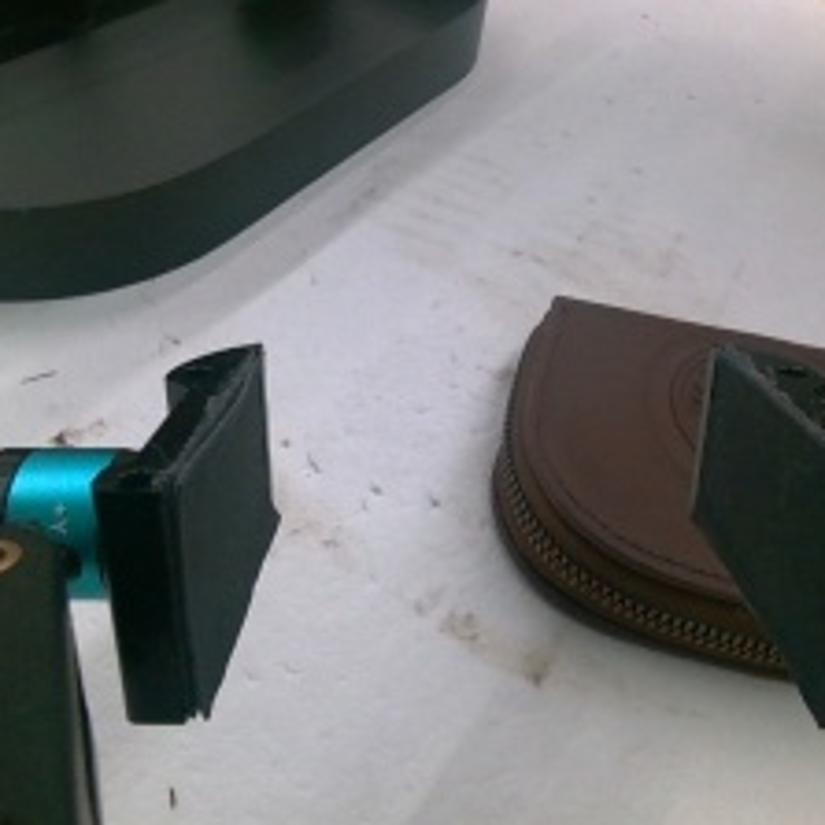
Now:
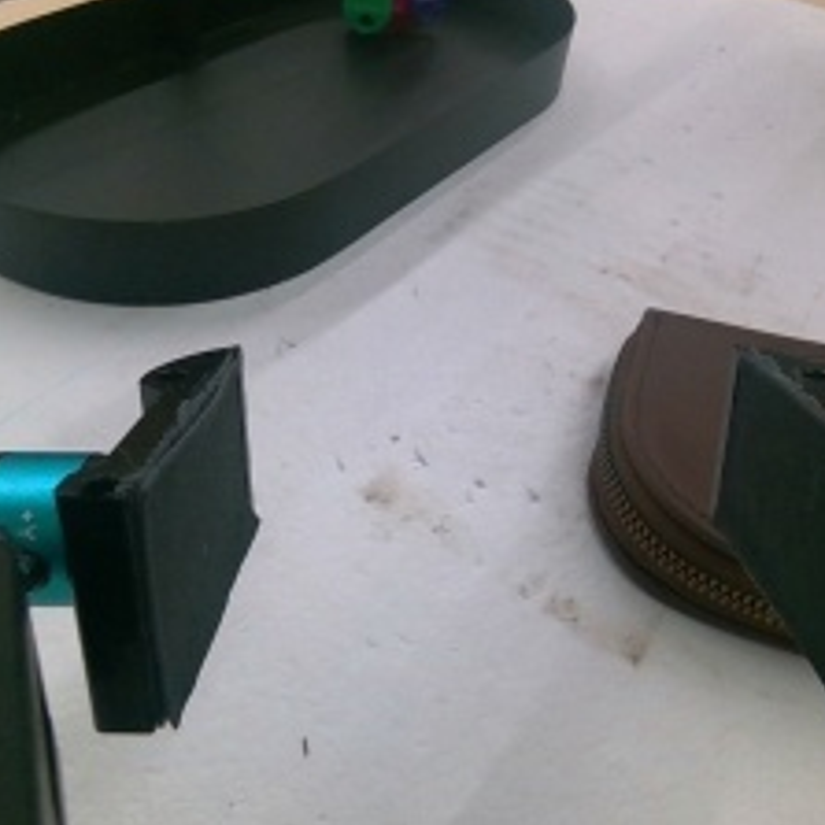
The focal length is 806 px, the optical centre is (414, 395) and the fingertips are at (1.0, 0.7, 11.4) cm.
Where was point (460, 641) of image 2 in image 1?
[349, 668]
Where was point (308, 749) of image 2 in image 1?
[176, 800]
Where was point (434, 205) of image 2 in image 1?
[339, 184]
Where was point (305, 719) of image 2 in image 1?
[174, 765]
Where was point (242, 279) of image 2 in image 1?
[125, 269]
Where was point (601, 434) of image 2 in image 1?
[505, 432]
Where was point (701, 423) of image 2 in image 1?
[611, 417]
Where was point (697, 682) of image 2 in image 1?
[602, 700]
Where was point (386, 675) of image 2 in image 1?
[267, 709]
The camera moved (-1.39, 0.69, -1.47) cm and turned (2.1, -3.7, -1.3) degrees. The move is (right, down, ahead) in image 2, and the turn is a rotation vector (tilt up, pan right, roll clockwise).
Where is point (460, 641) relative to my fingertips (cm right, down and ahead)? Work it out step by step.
Match in image 1: (349, 668)
Lens distortion: small
Corrected for the turn = (349, 668) rotated by (-2.1, 3.7, 1.3) degrees = (394, 699)
Shift in x = 394 - 460 = -66 px
Pixels from centre = 394 - 414 = -20 px
Depth = (focal length · move right - pixels from centre · move ahead) / shift = (806 · (-1.39) - (-20) · (-1.47)) / (-66) = (-1120.34 - 29.4) / (-66) = -1149.74 / (-66) = 17.4 cm
Right of the camera = (x - centre x) · depth / focal length = (460 - 414) · 17.4 / 806 = 1.0 cm
Down from the camera = (y - centre y) · depth / focal length = (641 - 395) · 17.4 / 806 = 5.3 cm
From the fingertips = (right, down, depth) - fingertips = (1.0, 5.3, 17.4) - (1.0, 0.7, 11.4) = (0.0, 4.6, 6.0) cm
Between the fingers? no
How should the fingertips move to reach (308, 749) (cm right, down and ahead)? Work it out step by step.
Match in image 1: (176, 800)
Lens distortion: small
Corrected for the turn = (176, 800) rotated by (-2.1, 3.7, 1.3) degrees = (218, 825)
Shift in x = 218 - 308 = -90 px
Pixels from centre = 218 - 414 = -196 px
Depth = (focal length · move right - pixels from centre · move ahead) / shift = (806 · (-1.39) - (-196) · (-1.47)) / (-90) = (-1120.34 - 288.12) / (-90) = -1408.46 / (-90) = 15.6 cm
Right of the camera = (x - centre x) · depth / focal length = (308 - 414) · 15.6 / 806 = -2.1 cm
Down from the camera = (y - centre y) · depth / focal length = (749 - 395) · 15.6 / 806 = 6.9 cm
From the fingertips = (right, down, depth) - fingertips = (-2.1, 6.9, 15.6) - (1.0, 0.7, 11.4) = (-3.1, 6.2, 4.2) cm
Between the fingers? no
